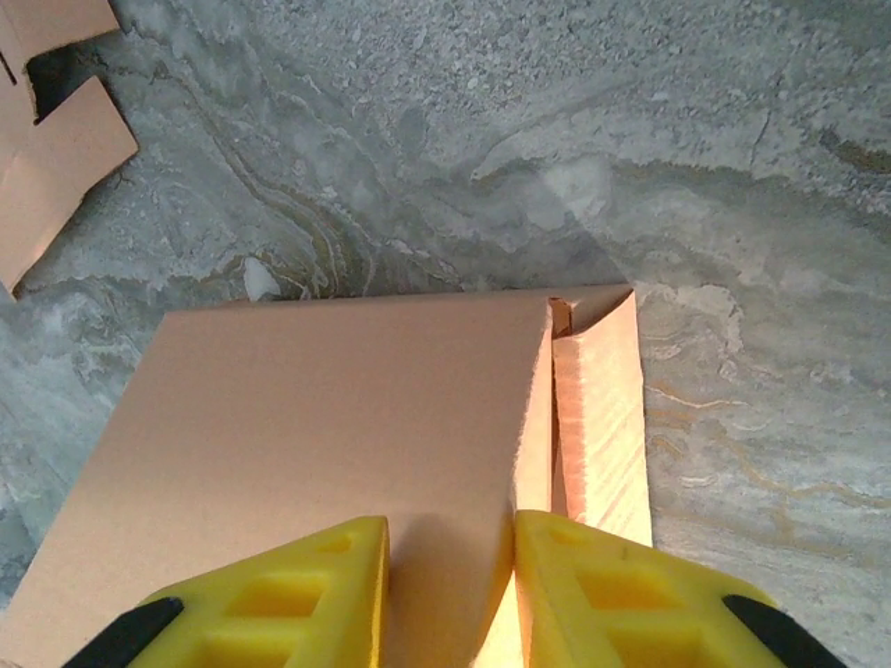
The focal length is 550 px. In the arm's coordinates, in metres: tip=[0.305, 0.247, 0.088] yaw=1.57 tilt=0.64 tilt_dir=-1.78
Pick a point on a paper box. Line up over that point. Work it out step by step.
Paper box: at (270, 423)
Spot straight below the gripper: (453, 540)
Error right in the picture ≈ -0.060 m
Error up in the picture ≈ 0.001 m
Picture right, in the arm's axes = (cos(yaw), sin(yaw)) = (cos(1.57), sin(1.57)) = (0.001, 1.000)
Picture up, in the arm's axes = (-sin(yaw), cos(yaw)) = (-1.000, 0.001)
Move = error right · picture right + error up · picture up = -0.060 · (0.001, 1.000) + 0.001 · (-1.000, 0.001) = (-0.001, -0.060) m
Target = tip + move = (0.305, 0.247) + (-0.001, -0.060) = (0.304, 0.187) m
Length of the move = √((-0.001)² + (-0.060)²) = 0.060 m
Already lined up (within 0.02 m)? 0.060 ≥ 0.02, so no
